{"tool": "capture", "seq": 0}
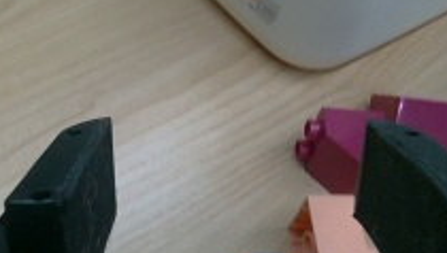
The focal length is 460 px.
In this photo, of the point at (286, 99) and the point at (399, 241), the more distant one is the point at (286, 99).
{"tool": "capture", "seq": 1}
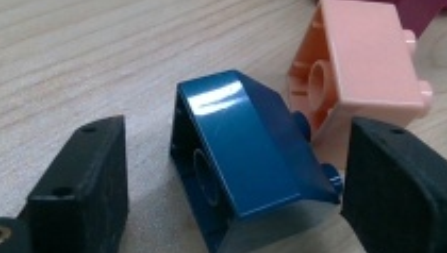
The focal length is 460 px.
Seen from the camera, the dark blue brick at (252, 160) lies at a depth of 90 mm.
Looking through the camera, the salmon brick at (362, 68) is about 106 mm away.
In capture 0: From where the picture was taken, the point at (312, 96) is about 256 mm away.
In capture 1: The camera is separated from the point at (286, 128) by 105 mm.
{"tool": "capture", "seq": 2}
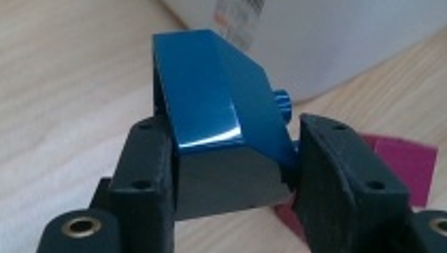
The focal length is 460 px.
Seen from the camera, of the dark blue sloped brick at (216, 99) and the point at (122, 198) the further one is the dark blue sloped brick at (216, 99).
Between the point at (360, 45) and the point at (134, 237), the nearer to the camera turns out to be the point at (134, 237).
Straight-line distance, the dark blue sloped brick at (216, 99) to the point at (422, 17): 196 mm.
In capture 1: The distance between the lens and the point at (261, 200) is 86 mm.
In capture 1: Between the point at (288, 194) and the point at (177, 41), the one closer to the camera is the point at (288, 194).
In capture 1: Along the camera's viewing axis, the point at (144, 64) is 136 mm out.
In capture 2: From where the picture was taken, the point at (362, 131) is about 254 mm away.
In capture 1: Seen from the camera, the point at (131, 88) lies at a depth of 131 mm.
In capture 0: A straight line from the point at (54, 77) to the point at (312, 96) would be 138 mm long.
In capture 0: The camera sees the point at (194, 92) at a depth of 246 mm.
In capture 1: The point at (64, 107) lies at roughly 124 mm from the camera.
